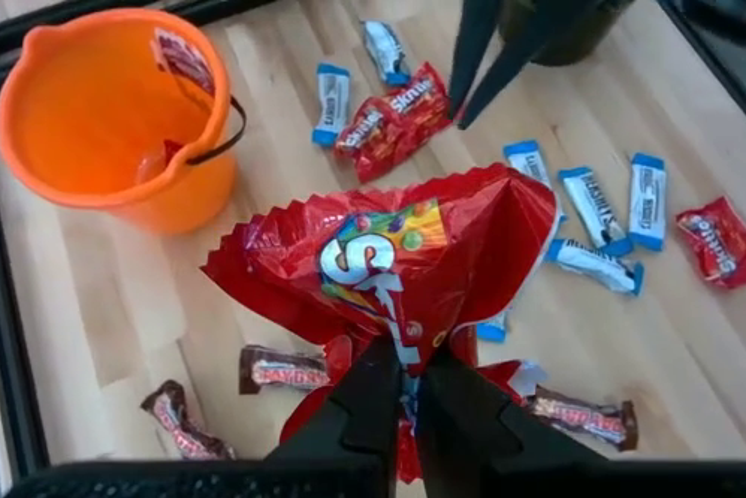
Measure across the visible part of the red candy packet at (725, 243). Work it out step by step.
Actual size ≈ 7.9 cm
Endpoints: (707, 203), (744, 283)
Size in pixels = sqrt((744 - 707)^2 + (283 - 203)^2) = 88 px
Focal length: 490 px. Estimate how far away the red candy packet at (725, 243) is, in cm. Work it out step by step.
Depth = focal length * actual size / size in pixels = 490 * 7.9 / 88 = 44.0 cm
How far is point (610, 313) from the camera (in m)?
0.426
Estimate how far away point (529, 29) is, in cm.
18.8
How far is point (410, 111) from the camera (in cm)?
47.7
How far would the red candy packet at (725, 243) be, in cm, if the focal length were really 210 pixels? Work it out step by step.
Depth = focal length * actual size / size in pixels = 210 * 7.9 / 88 = 18.9 cm
